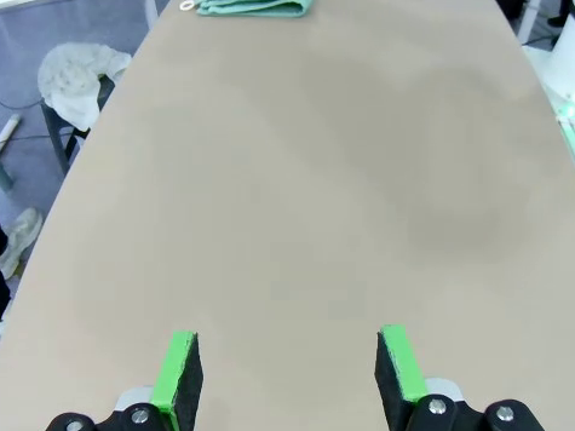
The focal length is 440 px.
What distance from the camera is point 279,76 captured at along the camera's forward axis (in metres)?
0.546

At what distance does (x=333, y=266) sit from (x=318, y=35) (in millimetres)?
380

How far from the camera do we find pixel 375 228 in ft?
1.337

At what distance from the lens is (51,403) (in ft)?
1.009

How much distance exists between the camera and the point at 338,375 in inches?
12.85

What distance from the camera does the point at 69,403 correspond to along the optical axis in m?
0.309

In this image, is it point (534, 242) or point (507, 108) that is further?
point (507, 108)

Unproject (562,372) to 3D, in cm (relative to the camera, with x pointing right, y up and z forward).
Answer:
(24.2, -13.5, 31.5)

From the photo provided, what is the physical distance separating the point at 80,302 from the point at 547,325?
16.80 inches

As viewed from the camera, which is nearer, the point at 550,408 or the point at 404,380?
the point at 404,380

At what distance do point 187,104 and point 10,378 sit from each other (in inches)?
14.39

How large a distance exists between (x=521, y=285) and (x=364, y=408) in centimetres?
18.9

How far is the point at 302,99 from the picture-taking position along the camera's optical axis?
51.8cm

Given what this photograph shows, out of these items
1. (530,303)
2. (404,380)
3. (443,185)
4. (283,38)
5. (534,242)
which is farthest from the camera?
(283,38)

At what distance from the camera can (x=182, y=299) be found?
1.203 feet

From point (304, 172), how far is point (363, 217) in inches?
3.12

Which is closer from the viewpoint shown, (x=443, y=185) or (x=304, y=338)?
(x=304, y=338)

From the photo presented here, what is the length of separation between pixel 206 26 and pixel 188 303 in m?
0.460

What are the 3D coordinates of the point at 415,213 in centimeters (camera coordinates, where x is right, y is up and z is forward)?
(12.5, 0.2, 41.7)

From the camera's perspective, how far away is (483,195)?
0.430 m

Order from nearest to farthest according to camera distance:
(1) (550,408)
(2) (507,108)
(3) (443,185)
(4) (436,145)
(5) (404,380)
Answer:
(5) (404,380)
(1) (550,408)
(3) (443,185)
(4) (436,145)
(2) (507,108)

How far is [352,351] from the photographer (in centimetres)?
33.8

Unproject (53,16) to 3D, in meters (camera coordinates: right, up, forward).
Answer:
(-1.619, 1.398, 2.540)
